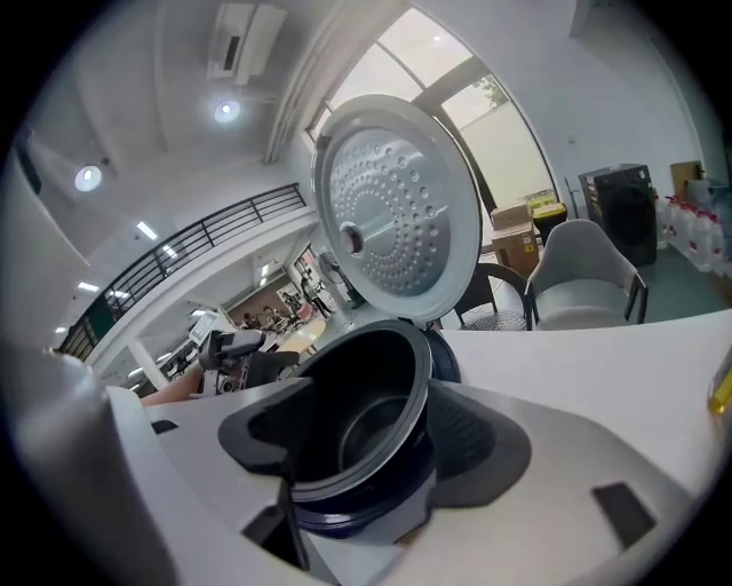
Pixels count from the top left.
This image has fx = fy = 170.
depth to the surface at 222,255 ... 379 cm
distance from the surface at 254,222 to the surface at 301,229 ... 146 cm
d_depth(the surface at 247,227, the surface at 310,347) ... 298 cm
